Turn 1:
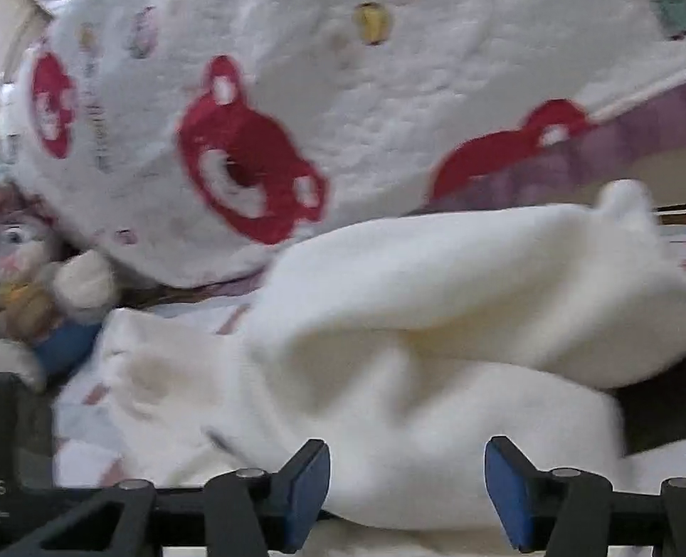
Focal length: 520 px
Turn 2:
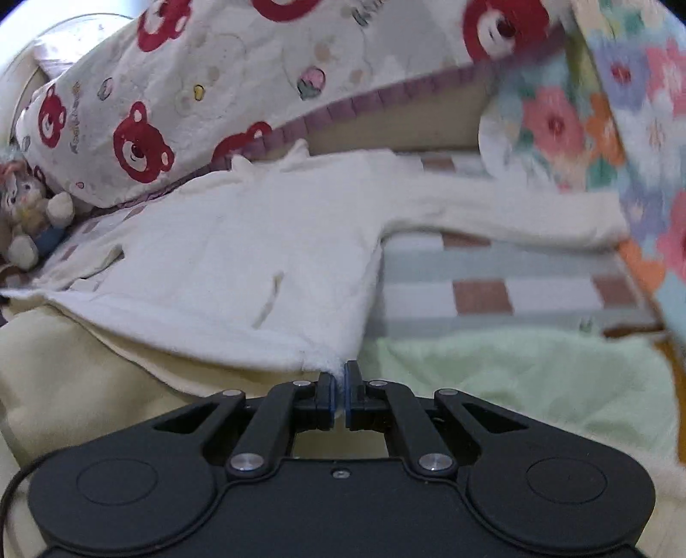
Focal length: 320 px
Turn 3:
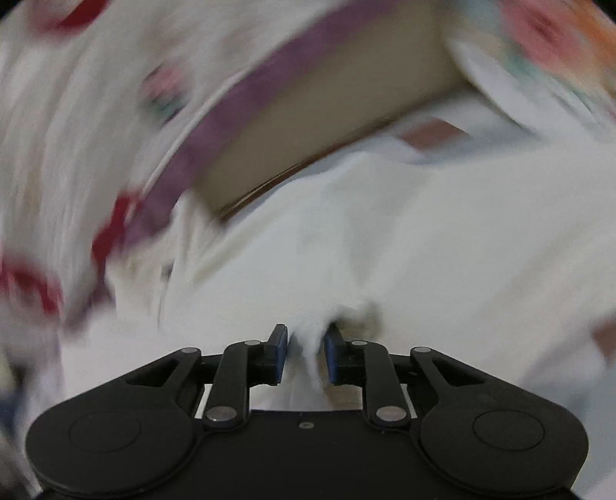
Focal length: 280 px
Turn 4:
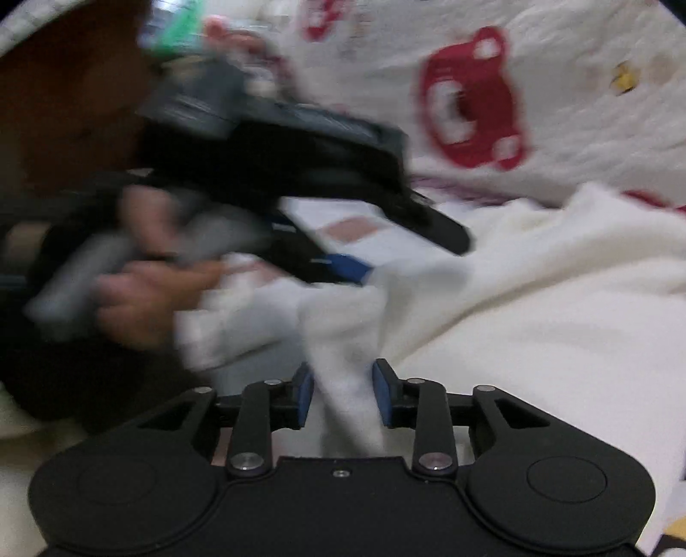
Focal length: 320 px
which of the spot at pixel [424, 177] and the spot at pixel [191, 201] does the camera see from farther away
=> the spot at pixel [424, 177]
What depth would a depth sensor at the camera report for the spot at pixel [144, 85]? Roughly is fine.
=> ~447 mm
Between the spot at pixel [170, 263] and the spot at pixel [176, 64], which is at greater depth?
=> the spot at pixel [176, 64]
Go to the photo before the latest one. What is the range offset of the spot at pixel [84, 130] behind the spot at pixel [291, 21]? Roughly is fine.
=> ~51 mm
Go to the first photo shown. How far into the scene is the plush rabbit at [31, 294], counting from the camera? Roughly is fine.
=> ~793 mm
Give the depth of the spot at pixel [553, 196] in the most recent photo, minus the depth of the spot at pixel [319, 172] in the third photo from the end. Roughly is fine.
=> -240 mm
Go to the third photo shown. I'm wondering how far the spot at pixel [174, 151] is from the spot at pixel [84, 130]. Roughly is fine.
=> ~156 mm
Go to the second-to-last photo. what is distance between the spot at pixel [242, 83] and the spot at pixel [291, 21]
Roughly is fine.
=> ~95 mm
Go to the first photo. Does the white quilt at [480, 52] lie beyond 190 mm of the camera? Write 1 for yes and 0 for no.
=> 1
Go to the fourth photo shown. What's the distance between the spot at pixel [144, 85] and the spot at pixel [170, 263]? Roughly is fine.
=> ~606 mm
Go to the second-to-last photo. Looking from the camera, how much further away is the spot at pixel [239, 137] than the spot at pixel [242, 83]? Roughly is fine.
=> ~47 mm
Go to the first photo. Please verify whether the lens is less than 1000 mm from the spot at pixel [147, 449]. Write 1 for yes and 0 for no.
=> 1
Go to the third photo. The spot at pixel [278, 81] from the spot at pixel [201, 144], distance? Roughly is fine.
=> ~127 mm
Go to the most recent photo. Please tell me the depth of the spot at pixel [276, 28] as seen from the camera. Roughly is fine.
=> ~654 mm
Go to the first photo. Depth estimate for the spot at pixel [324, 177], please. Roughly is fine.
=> ~597 mm
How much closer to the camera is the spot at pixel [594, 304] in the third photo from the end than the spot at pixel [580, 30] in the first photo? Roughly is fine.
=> 66 mm
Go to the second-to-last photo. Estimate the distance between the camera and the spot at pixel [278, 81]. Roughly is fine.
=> ~277 mm
